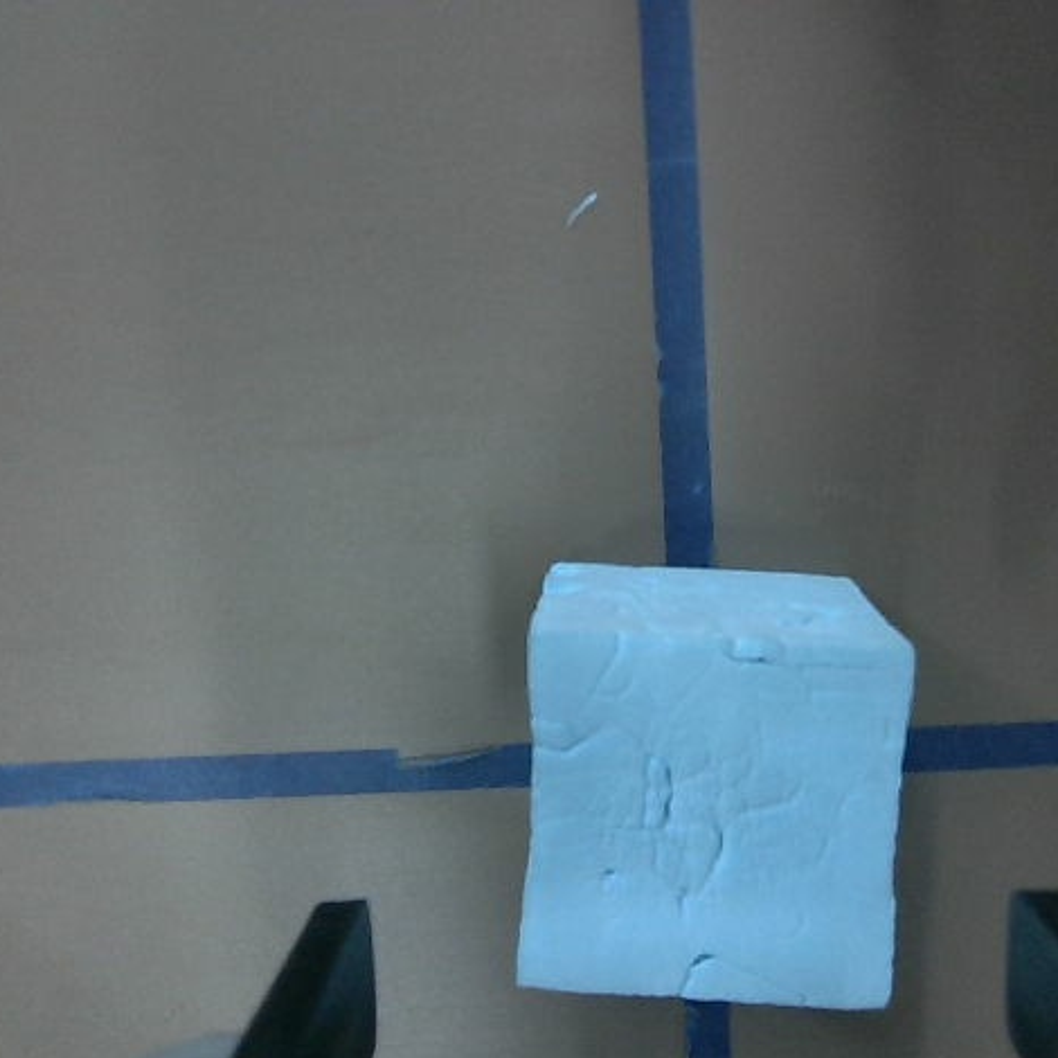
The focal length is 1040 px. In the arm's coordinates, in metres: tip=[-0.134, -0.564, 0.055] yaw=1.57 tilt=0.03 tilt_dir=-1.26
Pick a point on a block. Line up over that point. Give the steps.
Block: pixel (719, 710)
Going straight down, the gripper lands at: (683, 911)
Error right in the picture ~ 0.006 m
Error up in the picture ~ 0.032 m
Picture right, in the arm's axes = (cos(yaw), sin(yaw)) = (cos(1.57), sin(1.57)) = (0.001, 1.000)
Picture up, in the arm's axes = (-sin(yaw), cos(yaw)) = (-1.000, 0.001)
Move = error right * picture right + error up * picture up = 0.006 * (0.001, 1.000) + 0.032 * (-1.000, 0.001) = (-0.032, 0.006) m
Goal = tip + move = (-0.134, -0.564) + (-0.032, 0.006) = (-0.166, -0.558) m
Distance to move = sqrt((-0.032)**2 + 0.006**2) = 0.033 m
Lined up before moving (within 0.02 m)? 0.033 >= 0.02, so no
